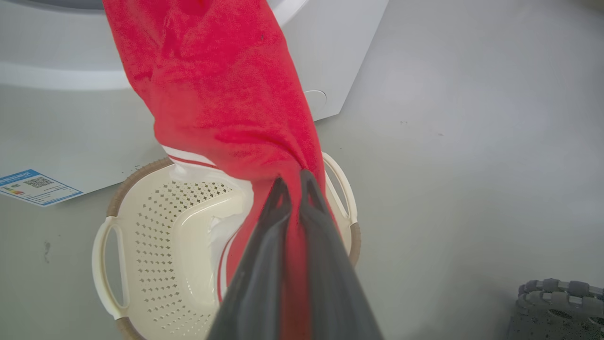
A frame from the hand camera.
Now find how far the spot at pixel <555, 250> is from the spot at pixel <102, 118>. I need it in inches. Answer: 33.5 in
So how far away from us is the spot at pixel <99, 168> in this picture, in inches? Answer: 14.6 in
How far away from the viewer does the spot at pixel <97, 161> sit, in inches? Answer: 13.9 in
Estimate the distance from the camera to the spot at pixel <518, 169>. I need it in inches. Answer: 21.4 in
